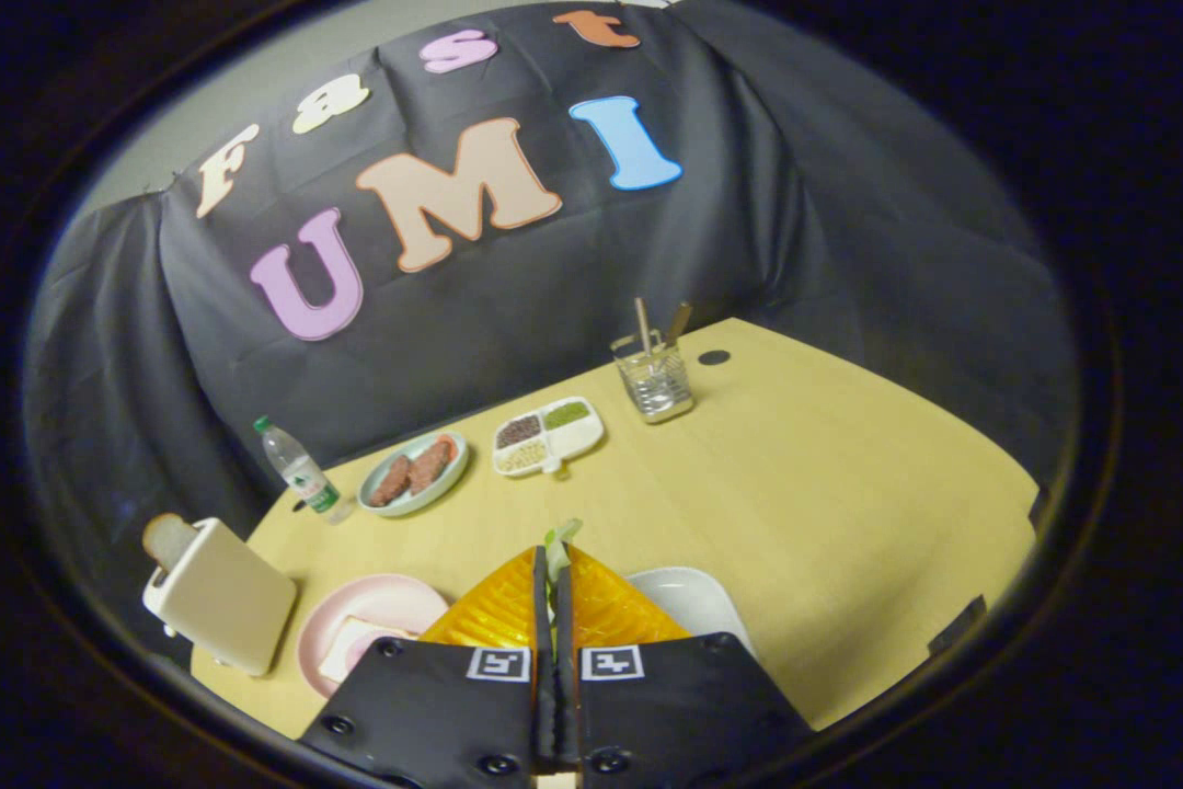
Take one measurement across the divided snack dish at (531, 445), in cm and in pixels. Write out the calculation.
Real size ~ 16.7 cm
Opposite edges: (492, 460), (600, 418)
Apparent size = sqrt((600 - 492)**2 + (460 - 418)**2) = 116 px
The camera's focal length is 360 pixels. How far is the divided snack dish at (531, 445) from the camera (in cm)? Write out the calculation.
Depth = focal length * real size / apparent size = 360 * 16.7 / 116 = 51.8 cm
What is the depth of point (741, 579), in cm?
21.3
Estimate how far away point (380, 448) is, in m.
0.846
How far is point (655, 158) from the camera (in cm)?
58.6
